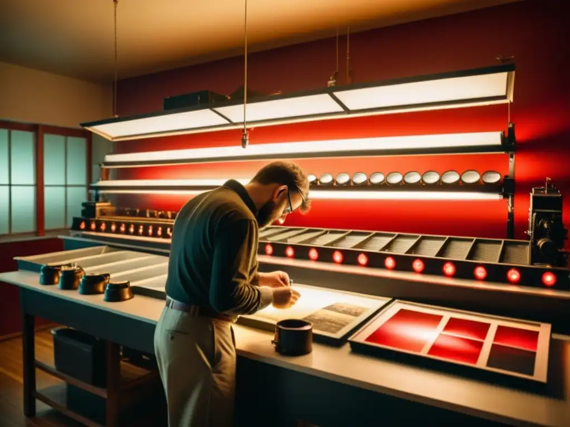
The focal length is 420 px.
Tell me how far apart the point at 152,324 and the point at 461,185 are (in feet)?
6.13

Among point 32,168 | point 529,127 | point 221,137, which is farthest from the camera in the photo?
point 32,168

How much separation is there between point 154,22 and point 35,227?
3.20m

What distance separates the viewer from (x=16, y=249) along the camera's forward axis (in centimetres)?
468

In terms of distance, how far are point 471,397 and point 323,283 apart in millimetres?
1240

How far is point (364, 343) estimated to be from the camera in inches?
65.2

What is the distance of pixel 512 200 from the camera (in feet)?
8.35

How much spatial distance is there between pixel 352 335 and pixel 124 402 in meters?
1.67

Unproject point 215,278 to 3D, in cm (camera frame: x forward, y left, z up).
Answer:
(156, 26, -24)

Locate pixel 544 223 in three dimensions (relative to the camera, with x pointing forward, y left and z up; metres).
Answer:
(2.01, -1.24, -0.05)

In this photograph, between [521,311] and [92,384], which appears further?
[92,384]

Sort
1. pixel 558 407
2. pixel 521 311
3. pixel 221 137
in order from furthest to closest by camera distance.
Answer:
pixel 221 137 > pixel 521 311 > pixel 558 407

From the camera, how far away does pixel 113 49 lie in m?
3.95

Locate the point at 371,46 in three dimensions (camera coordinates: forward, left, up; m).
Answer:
(3.29, -0.67, 1.31)

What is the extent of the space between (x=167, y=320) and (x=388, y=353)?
91cm

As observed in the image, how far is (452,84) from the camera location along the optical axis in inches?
83.3

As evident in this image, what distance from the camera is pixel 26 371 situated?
2977 mm

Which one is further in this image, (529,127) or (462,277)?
(529,127)

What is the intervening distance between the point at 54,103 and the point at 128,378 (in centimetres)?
355

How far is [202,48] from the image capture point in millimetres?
3840

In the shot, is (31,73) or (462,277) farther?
(31,73)

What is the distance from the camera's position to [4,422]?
298cm

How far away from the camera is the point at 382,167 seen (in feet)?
10.5
